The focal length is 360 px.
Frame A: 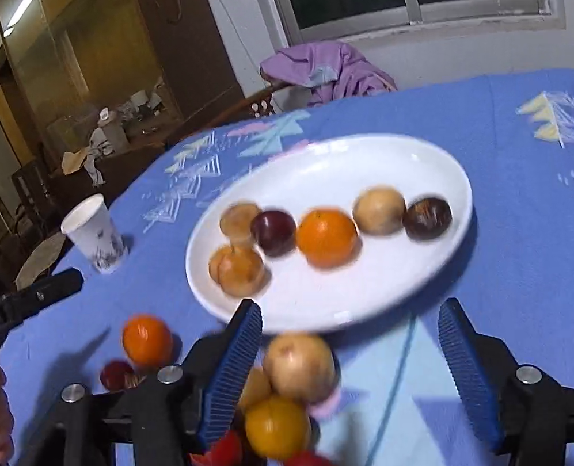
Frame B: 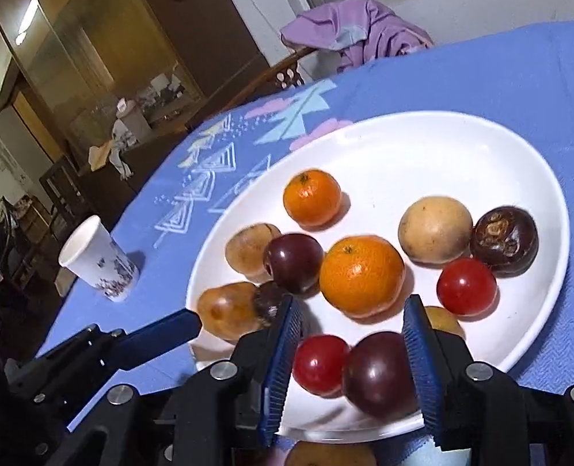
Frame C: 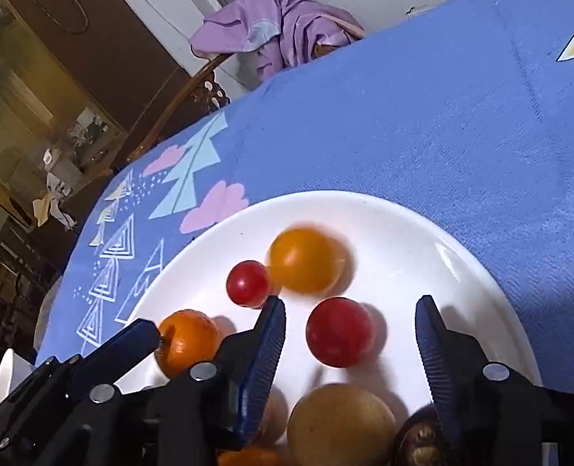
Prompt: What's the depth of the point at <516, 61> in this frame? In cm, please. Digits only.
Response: 19.3

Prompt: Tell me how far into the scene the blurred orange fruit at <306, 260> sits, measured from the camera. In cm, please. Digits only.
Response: 16.6

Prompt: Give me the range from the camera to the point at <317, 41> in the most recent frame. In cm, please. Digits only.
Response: 63.1

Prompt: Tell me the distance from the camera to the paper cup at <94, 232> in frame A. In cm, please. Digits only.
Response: 40.1

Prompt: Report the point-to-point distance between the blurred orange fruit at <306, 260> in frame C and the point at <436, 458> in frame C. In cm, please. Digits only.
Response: 10.4

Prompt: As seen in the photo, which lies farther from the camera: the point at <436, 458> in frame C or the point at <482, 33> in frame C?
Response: point at <482, 33> in frame C

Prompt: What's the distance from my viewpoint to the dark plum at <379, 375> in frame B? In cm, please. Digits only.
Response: 13.1

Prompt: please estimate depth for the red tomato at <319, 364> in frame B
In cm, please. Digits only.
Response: 16.5

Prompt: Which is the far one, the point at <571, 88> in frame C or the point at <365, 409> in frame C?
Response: point at <571, 88> in frame C

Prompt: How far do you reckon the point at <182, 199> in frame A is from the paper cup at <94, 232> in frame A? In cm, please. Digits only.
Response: 15.6

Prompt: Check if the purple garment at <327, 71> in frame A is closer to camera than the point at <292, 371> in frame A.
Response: No

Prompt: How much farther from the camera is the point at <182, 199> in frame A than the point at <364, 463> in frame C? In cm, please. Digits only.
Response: 41.7

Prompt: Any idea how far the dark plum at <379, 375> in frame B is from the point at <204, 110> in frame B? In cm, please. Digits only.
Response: 115.2

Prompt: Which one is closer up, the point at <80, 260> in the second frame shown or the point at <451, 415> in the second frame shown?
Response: point at <451, 415> in the second frame shown

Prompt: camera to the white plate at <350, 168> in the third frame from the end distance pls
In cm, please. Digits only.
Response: 38.0

